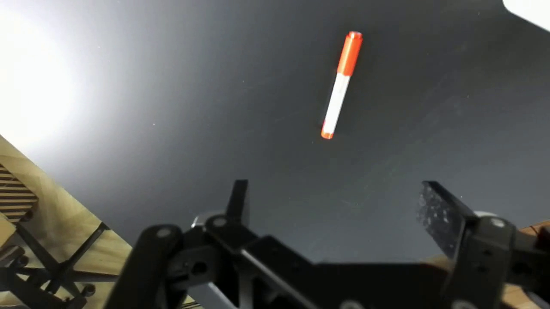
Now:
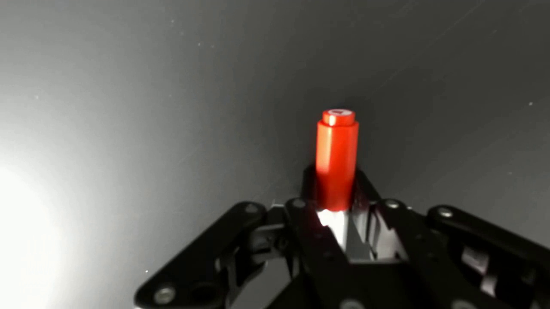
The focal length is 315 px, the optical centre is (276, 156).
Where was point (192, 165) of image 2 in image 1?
[284, 35]
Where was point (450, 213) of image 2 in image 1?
on the gripper
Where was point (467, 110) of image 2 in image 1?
[403, 47]
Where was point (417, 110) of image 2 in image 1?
[384, 40]
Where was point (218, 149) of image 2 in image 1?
[298, 31]
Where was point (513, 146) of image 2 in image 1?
[416, 69]
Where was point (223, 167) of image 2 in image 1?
[297, 40]
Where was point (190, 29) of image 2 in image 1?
out of view
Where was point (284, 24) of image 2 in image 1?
out of view
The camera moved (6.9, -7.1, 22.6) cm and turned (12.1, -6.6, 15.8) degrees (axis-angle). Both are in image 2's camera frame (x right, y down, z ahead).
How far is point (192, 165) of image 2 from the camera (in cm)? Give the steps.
In image 1: (284, 35)
Lens distortion: small
Without the rotation = (284, 35) rotated by (-12.1, 6.6, -15.8) degrees = (296, 103)
Shift in x = 296 - 192 = 104 px
Pixels from centre = 296 - 276 = 20 px
Depth = (focal length · move right - pixels from centre · move ahead) / shift = (315 · 6.9 - 20 · 22.6) / 104 = (2173.5 - 452) / 104 = 1721.5 / 104 = 16.6 cm
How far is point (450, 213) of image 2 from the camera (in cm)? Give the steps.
In image 1: it moves with the camera, so can't triangulate
Estimated depth ≈ 12.1 cm
